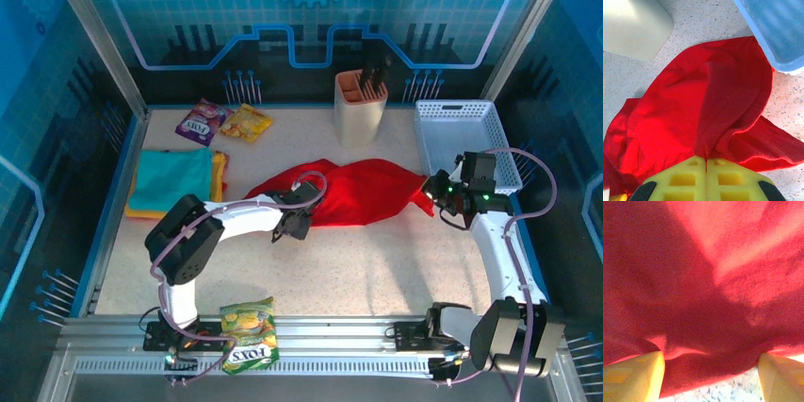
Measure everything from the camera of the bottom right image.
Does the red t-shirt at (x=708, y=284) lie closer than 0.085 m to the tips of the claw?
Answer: yep
